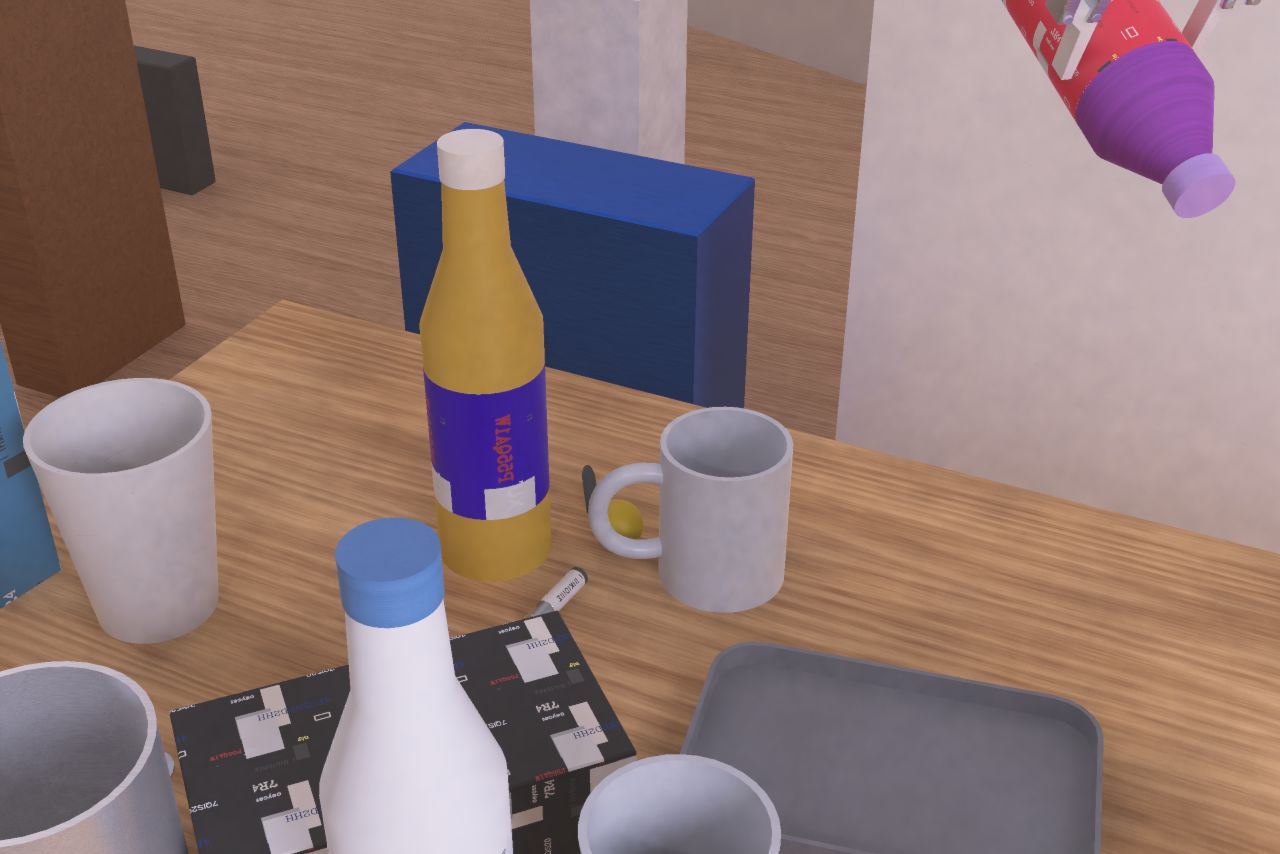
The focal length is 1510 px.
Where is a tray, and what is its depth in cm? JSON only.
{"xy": [901, 755], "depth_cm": 67.8}
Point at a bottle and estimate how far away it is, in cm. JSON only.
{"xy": [407, 712], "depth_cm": 44.8}
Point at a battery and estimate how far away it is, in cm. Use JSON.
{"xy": [560, 593], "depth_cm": 76.1}
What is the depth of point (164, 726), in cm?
69.6
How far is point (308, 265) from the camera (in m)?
3.14
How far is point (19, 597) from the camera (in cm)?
77.3
